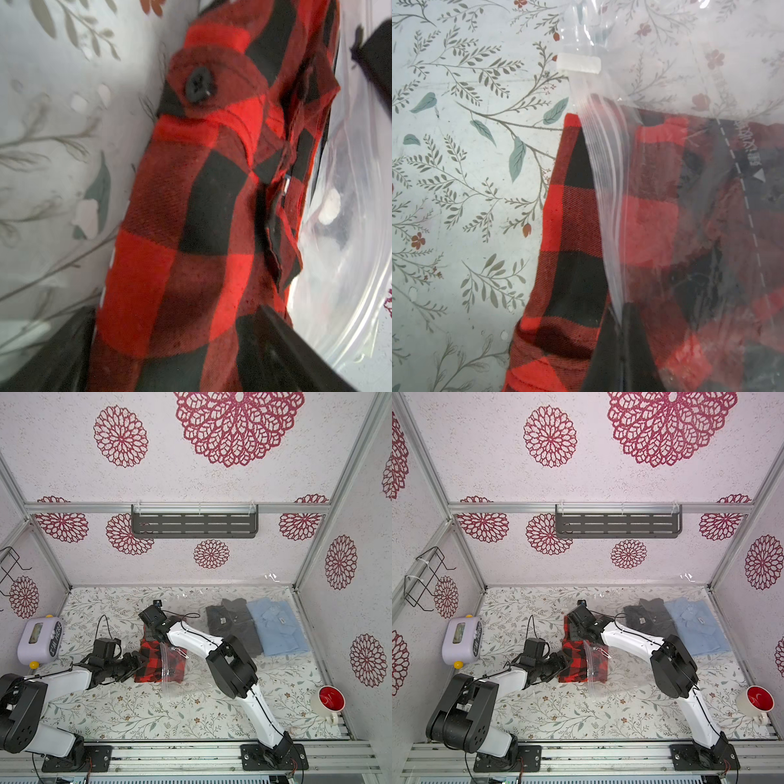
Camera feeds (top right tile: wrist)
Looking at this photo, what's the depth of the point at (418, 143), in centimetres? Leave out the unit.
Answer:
25.2
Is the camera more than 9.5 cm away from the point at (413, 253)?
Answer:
yes
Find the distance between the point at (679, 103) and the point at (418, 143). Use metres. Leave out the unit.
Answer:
0.260
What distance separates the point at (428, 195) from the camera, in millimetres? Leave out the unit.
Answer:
235
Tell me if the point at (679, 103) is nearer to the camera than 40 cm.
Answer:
yes
